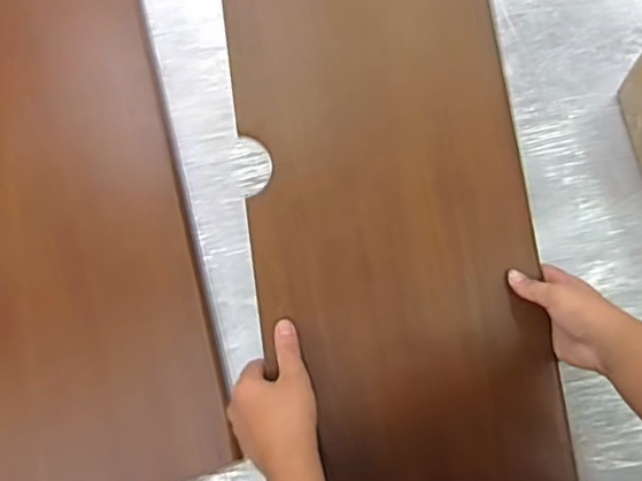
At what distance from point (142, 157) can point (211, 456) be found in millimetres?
416

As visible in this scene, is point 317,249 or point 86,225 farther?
point 86,225

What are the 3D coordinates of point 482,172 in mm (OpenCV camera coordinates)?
(186, -78, 733)

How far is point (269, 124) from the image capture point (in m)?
0.711

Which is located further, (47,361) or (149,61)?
(149,61)

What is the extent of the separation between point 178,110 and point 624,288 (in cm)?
71.6

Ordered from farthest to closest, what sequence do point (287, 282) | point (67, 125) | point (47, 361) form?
point (67, 125) > point (47, 361) > point (287, 282)

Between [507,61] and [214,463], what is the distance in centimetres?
65.3

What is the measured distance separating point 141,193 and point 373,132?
373 millimetres

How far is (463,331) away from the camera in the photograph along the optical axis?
2.378ft

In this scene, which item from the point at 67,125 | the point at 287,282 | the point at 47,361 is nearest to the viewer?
the point at 287,282

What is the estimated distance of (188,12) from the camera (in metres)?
1.183

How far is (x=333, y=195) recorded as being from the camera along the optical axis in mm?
715

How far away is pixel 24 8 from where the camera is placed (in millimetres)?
1053

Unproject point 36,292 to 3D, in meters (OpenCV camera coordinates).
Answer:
(-0.371, 0.065, 0.905)

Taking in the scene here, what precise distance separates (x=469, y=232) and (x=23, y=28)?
78.2cm

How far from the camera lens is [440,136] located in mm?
724

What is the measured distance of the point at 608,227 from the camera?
0.842m

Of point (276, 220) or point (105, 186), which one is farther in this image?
point (105, 186)

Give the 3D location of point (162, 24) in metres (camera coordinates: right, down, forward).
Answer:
(-0.281, -0.386, 1.164)

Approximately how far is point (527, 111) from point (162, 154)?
0.521m

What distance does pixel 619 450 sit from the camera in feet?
2.434

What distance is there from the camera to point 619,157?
33.08 inches
